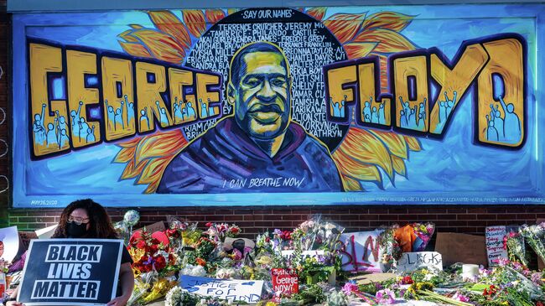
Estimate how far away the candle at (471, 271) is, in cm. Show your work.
Edge pixels: (461, 271), (479, 271)
Physical size ≈ 21.2 cm
Size in the image = 479 − 461 = 18 px
Focal length ≈ 640 px
Distance = focal length × physical size / size in the image = 640 × 21.2 / 18 = 753.8 cm
